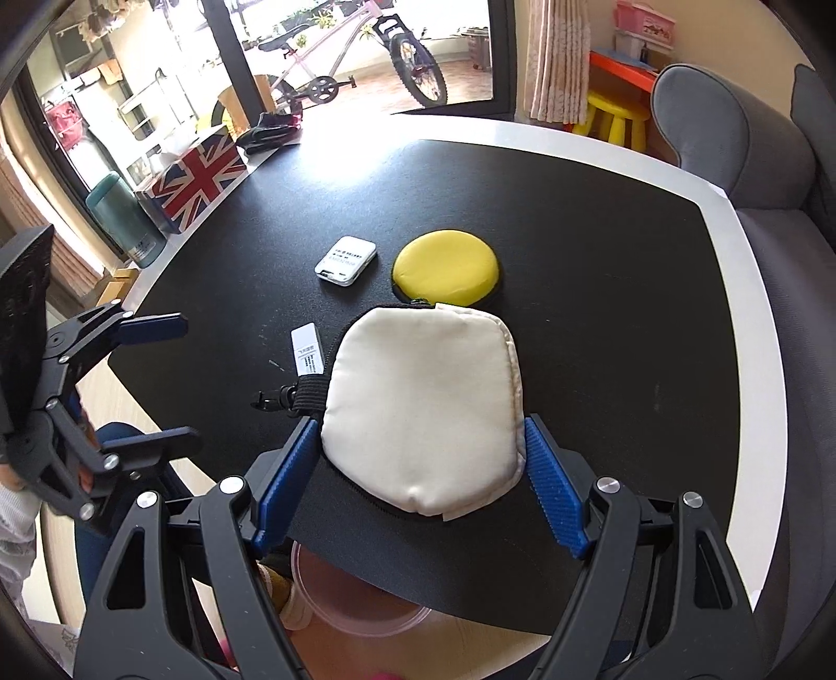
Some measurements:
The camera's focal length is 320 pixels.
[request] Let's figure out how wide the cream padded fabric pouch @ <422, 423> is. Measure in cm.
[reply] 7.2
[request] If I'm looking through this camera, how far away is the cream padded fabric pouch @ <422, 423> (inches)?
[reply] 4.3
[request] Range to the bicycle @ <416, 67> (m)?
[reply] 1.156
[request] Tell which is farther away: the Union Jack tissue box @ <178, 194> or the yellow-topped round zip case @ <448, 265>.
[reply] Union Jack tissue box
